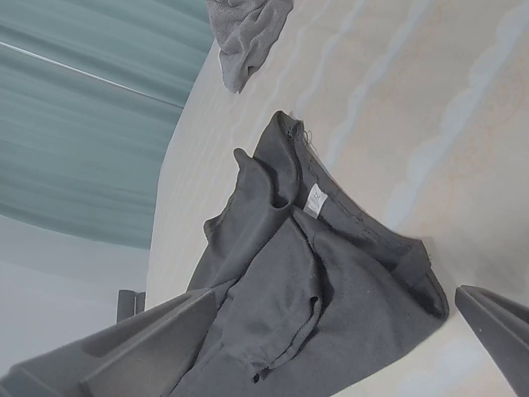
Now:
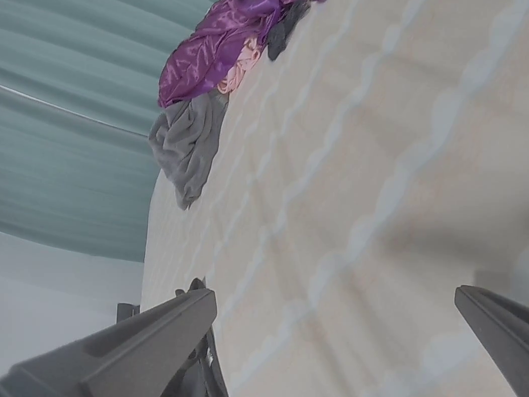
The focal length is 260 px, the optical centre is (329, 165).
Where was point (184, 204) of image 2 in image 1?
[237, 81]
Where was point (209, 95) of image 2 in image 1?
out of view
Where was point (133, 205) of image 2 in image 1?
[140, 181]
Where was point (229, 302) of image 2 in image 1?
[374, 71]
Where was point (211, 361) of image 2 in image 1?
[323, 204]
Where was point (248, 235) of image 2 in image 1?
out of view
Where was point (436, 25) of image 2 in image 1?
out of view
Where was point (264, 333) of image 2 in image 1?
[496, 16]
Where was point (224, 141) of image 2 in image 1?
out of view
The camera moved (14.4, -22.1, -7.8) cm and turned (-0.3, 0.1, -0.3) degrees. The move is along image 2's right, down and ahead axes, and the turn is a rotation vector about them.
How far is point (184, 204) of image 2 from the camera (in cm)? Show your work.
Match in image 1: (237, 81)
Lens distortion: too large to triangulate
Estimated depth ≈ 47.8 cm
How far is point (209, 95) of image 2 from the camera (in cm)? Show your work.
Match in image 1: out of view, so can't triangulate
Estimated depth ≈ 46.4 cm
